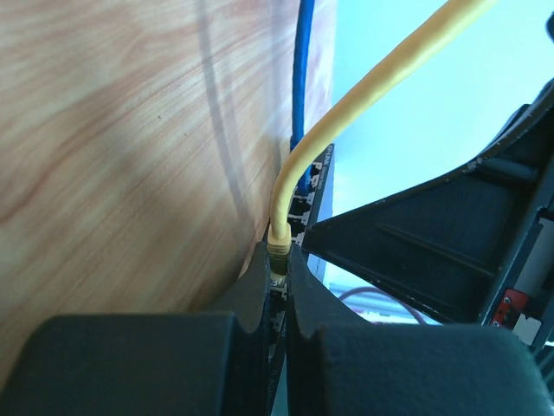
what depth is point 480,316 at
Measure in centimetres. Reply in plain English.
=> Around 12.9cm.
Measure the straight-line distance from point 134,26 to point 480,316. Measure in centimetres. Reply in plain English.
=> Estimated: 14.5cm.
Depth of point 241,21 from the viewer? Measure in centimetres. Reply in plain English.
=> 11.3cm from the camera.
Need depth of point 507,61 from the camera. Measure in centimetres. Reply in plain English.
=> Roughly 37.9cm.
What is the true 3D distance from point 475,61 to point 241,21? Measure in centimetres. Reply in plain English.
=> 37.7cm or so.
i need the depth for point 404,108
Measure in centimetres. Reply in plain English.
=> Looks like 44.2cm.
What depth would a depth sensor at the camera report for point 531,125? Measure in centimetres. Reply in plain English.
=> That's 11.8cm.
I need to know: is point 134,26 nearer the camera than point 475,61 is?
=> yes
